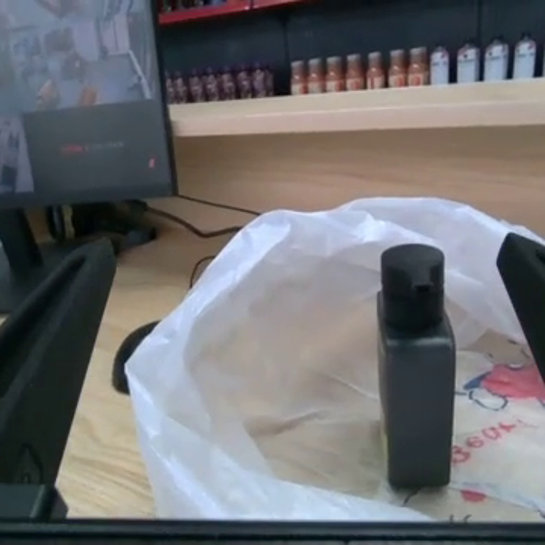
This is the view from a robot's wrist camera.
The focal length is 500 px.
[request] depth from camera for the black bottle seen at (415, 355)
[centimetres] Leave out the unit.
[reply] 24.8
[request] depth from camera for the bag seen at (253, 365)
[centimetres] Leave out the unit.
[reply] 33.4
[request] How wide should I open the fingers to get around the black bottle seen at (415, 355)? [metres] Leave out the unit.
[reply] 0.037
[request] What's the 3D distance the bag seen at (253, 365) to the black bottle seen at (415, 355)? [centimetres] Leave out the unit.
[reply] 12.2
